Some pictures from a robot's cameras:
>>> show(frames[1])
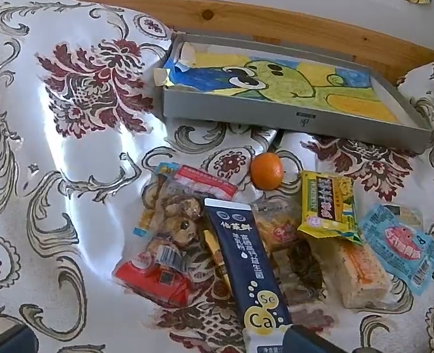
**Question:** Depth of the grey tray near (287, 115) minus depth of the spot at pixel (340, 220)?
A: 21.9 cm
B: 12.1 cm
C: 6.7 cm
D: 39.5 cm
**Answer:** B: 12.1 cm

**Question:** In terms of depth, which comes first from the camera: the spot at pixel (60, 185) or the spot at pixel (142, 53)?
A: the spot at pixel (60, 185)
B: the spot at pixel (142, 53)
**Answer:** A: the spot at pixel (60, 185)

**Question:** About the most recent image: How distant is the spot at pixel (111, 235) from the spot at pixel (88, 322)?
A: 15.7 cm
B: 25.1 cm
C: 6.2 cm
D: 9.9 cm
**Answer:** D: 9.9 cm

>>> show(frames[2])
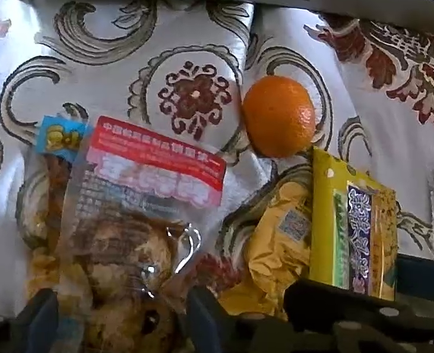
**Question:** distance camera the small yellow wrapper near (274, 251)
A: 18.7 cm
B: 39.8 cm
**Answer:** A: 18.7 cm

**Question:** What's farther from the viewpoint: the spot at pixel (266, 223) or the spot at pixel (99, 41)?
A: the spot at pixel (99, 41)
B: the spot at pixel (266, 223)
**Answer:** A: the spot at pixel (99, 41)

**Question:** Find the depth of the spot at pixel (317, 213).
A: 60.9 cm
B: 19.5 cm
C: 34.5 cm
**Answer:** B: 19.5 cm

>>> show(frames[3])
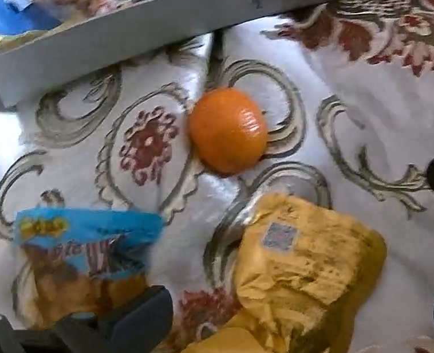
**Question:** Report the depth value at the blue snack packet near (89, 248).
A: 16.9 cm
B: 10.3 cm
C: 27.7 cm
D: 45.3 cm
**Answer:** A: 16.9 cm

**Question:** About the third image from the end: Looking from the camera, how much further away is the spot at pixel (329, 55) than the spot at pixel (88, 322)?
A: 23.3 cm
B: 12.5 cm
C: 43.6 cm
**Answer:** C: 43.6 cm

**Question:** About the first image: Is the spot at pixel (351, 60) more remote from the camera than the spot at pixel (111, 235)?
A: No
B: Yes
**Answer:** B: Yes

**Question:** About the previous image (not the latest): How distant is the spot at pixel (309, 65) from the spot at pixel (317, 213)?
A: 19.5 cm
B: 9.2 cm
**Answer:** B: 9.2 cm

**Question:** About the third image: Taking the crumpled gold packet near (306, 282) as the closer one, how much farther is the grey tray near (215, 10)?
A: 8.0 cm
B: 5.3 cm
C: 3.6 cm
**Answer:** A: 8.0 cm

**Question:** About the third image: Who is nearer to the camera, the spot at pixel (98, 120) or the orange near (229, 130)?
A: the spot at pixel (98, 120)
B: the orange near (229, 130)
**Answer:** B: the orange near (229, 130)

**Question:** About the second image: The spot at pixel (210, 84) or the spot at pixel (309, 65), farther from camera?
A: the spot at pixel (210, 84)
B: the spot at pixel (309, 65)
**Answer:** B: the spot at pixel (309, 65)

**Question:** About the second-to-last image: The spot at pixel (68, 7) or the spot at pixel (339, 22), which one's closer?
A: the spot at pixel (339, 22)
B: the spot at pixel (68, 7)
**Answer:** B: the spot at pixel (68, 7)

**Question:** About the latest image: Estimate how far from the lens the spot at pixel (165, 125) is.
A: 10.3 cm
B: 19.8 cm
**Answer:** B: 19.8 cm

